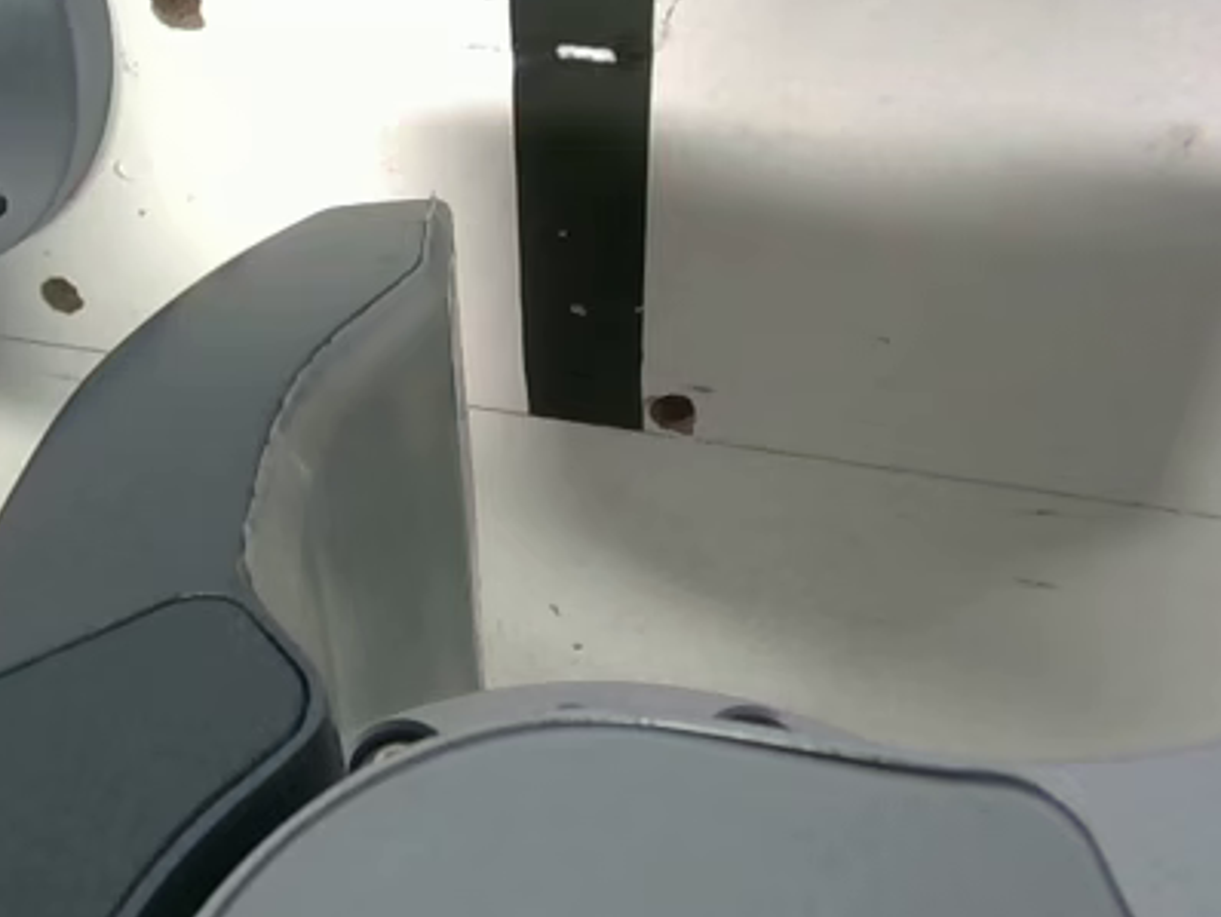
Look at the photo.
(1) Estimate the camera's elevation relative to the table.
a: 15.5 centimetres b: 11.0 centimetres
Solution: a
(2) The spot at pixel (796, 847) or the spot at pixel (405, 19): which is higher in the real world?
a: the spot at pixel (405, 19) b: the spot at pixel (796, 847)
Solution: b
